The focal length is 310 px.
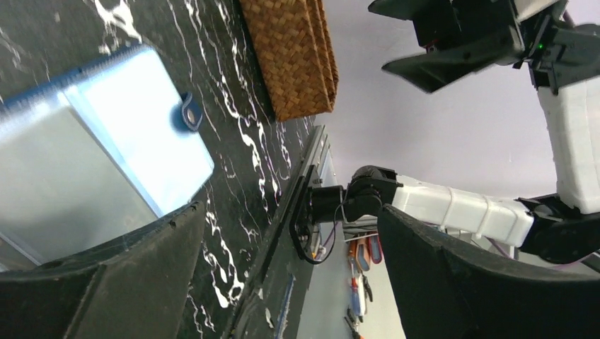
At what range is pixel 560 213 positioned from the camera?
434 mm

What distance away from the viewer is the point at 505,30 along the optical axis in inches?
11.55

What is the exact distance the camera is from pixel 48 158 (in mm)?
128

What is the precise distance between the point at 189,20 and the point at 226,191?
0.154 m

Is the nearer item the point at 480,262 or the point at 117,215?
the point at 480,262

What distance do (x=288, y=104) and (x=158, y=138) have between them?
0.820ft

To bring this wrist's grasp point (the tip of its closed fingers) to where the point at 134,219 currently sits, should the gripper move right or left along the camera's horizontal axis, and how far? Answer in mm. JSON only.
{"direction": "left", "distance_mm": 85}

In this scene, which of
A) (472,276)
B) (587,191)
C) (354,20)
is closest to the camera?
(472,276)

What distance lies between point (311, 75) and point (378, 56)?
1.098ft

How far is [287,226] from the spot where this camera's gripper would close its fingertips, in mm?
294

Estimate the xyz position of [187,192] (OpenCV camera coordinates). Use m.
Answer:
(-0.073, 0.014, 0.208)

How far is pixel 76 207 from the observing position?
5.37 inches

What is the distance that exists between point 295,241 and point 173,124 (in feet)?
0.974

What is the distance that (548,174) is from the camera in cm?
71.8

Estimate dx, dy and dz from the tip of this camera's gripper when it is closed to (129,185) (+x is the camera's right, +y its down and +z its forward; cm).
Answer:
(-8.8, -1.1, 1.8)

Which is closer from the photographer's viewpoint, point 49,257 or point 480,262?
point 480,262

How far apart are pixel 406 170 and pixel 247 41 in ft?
1.817

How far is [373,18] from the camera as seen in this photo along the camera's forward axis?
619 millimetres

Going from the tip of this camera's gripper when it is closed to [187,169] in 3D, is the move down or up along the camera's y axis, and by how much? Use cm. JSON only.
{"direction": "up", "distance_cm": 2.0}

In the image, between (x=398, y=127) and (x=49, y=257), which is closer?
(x=49, y=257)

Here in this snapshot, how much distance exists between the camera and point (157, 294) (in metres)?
0.097

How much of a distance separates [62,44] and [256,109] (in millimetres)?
239

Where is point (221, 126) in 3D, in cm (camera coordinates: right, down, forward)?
(-7.0, -4.5, 29.3)

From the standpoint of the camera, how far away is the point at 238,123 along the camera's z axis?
32.9 cm

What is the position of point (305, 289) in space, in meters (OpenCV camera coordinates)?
(0.016, 0.177, 0.464)

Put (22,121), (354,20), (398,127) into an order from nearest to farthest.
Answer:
1. (22,121)
2. (354,20)
3. (398,127)

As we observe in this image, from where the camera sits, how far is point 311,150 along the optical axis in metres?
0.622
